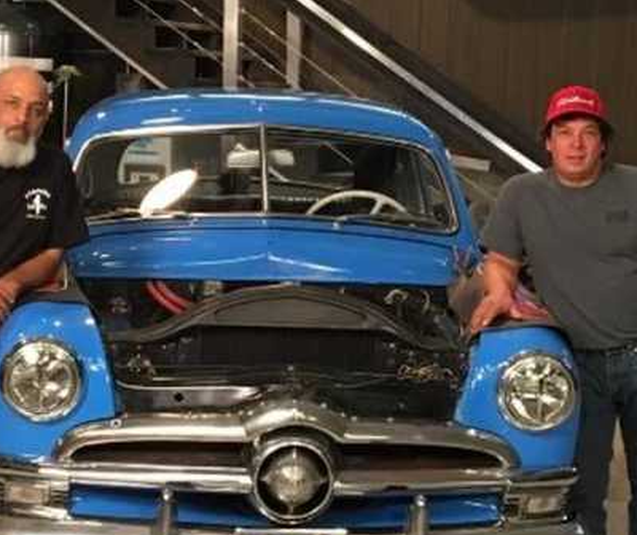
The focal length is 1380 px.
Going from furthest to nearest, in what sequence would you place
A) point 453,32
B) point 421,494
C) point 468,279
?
point 453,32 > point 468,279 > point 421,494

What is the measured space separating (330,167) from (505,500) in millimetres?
1871

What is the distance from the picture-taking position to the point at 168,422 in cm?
363

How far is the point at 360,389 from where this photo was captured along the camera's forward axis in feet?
12.6

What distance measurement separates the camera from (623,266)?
4.08 metres

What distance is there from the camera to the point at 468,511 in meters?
3.83

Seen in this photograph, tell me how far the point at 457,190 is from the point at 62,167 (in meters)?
1.68

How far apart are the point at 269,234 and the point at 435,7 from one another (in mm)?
6239

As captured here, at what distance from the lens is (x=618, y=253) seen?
13.3ft

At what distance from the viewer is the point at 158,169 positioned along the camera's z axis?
5197mm

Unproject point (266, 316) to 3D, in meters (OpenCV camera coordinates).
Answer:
(-0.15, 0.14, 4.11)

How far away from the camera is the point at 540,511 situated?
385 centimetres

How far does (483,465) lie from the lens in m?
3.80

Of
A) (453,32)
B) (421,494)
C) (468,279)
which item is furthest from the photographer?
(453,32)

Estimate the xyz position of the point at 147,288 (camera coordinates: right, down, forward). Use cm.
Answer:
(-57, 7, 457)

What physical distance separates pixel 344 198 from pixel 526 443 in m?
1.58

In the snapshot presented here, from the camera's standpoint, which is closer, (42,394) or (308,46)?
(42,394)

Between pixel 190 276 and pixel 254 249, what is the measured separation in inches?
9.6

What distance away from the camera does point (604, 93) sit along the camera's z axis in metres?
10.2

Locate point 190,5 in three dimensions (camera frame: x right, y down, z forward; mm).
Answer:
(-953, -1946, 10172)

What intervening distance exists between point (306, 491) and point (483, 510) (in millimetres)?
541

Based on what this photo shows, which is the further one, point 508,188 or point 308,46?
point 308,46

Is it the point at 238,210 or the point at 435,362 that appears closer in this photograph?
the point at 435,362
